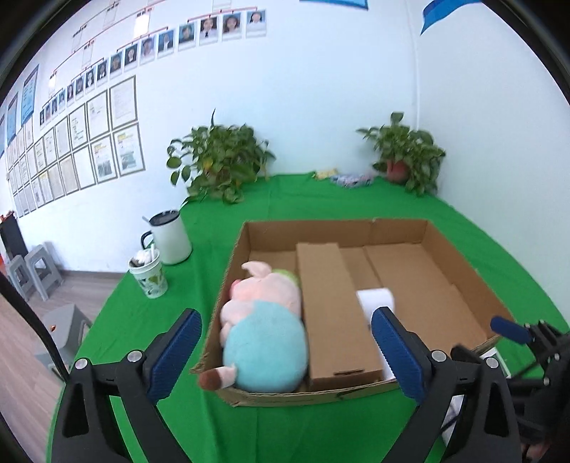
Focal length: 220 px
Q1. Quick one: depth of the point at (145,400)?
A1. 4.2 centimeters.

Q2. How far off is the point at (360,372) from whoever took this picture?
A2. 19.1 centimeters.

Q3. I want the depth gap: how far behind the point at (227,163) is the point at (272,140)?
A3. 20.8 centimeters.

Q4. Calculate the distance from the point at (360,372) to the point at (145,400).
A4. 20.9 centimeters.

